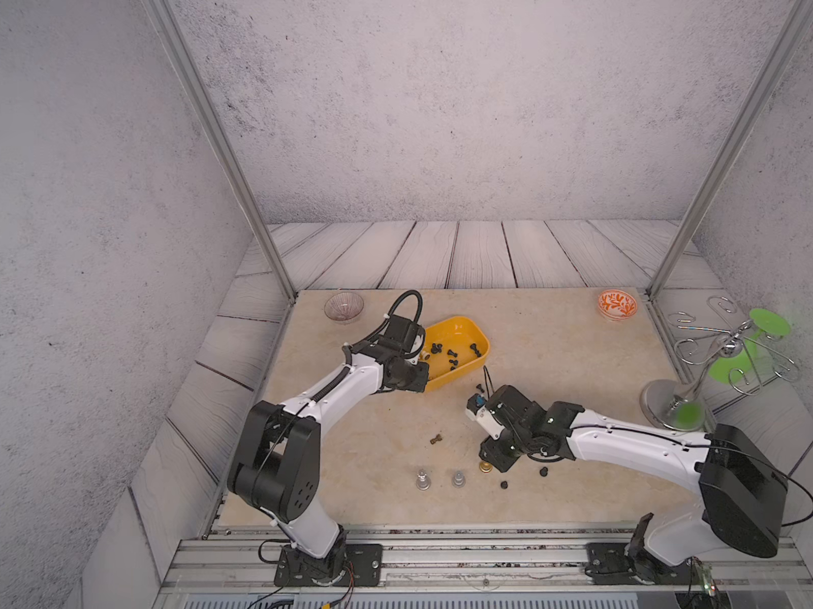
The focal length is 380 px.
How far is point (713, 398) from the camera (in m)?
0.999
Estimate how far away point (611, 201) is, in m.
1.032
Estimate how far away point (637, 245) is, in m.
1.150
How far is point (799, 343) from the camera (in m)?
0.756
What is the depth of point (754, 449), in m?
0.462
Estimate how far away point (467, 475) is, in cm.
86.7
